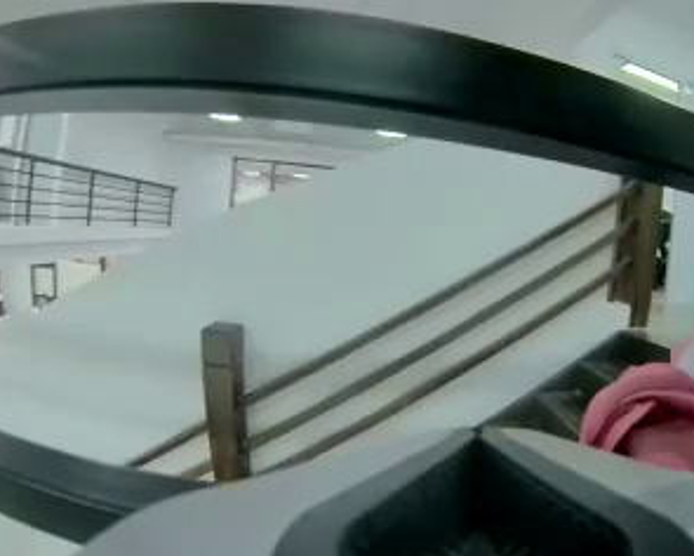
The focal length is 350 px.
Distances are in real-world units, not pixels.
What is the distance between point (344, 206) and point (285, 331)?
1.779 feet

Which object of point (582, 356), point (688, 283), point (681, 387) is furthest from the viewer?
point (688, 283)

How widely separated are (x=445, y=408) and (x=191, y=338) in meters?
1.08

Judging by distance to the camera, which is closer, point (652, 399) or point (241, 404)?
point (652, 399)

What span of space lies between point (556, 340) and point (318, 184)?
1190 millimetres

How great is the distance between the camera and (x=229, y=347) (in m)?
1.40

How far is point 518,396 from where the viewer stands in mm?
1365

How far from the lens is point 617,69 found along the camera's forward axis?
80.20 inches

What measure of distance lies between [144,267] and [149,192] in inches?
227.73

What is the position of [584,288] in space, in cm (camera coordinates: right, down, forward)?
(101.6, 5.6, 130.5)

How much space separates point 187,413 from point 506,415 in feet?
4.45

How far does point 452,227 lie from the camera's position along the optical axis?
136.3cm

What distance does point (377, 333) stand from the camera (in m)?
1.40

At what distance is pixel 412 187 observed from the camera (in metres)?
1.37

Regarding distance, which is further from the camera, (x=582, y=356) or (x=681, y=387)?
(x=582, y=356)

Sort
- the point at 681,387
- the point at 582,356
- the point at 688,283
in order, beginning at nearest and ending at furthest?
the point at 681,387
the point at 582,356
the point at 688,283

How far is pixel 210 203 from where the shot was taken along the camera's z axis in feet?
23.38

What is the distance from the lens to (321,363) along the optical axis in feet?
4.69

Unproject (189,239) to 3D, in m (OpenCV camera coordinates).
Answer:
(-0.640, -0.150, 1.484)

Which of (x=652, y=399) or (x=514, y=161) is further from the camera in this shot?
(x=514, y=161)

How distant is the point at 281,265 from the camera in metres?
1.45

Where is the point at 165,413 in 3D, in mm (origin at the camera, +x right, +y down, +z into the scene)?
(-816, 578, 1559)

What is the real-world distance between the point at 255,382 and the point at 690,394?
155.0 cm
